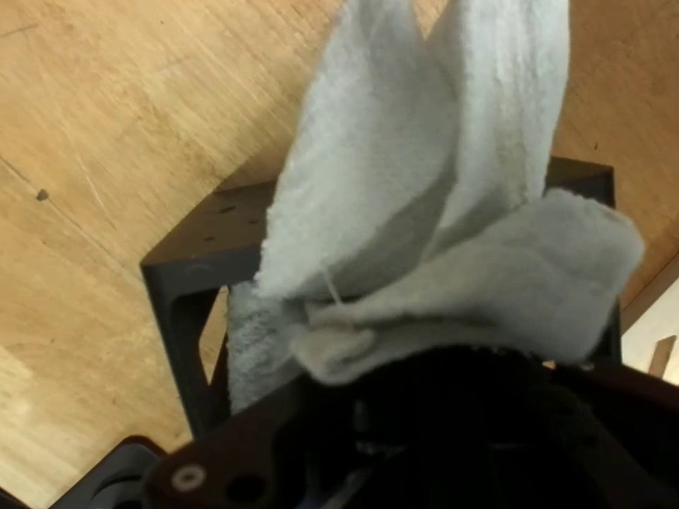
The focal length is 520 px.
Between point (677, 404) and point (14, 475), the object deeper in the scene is point (14, 475).
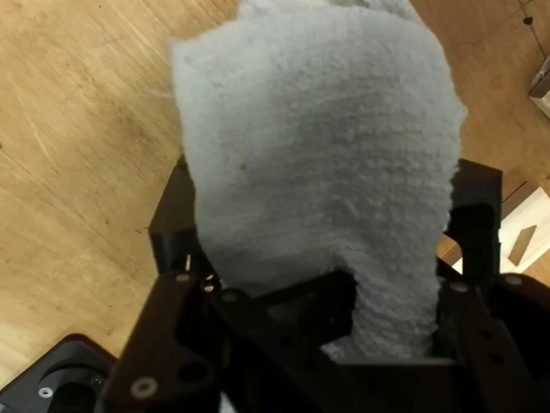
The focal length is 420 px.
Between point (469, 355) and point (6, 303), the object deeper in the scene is point (6, 303).
